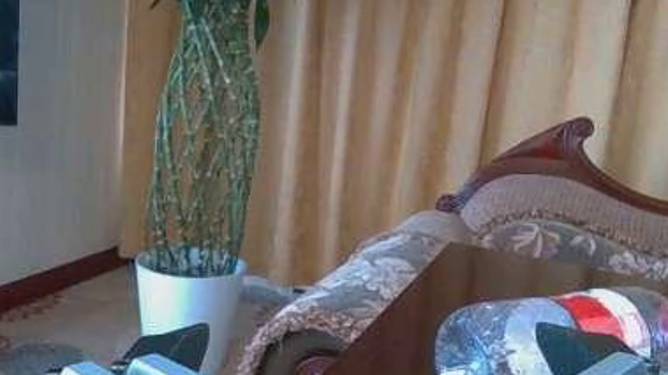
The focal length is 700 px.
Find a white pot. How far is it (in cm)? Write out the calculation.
Position in the image: (173, 303)
Endpoints: (140, 313), (235, 318)
Apparent size = √((235 − 140)² + (318 − 313)²) = 95 px
True size ≈ 27.6 cm
Distance = focal length × true size ÷ apparent size = 700 × 27.6 ÷ 95 = 203.4 cm
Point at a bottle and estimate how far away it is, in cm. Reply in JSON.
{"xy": [487, 352], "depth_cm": 36.6}
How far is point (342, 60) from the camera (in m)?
2.50
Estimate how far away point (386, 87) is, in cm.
249.3
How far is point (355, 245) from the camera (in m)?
2.57
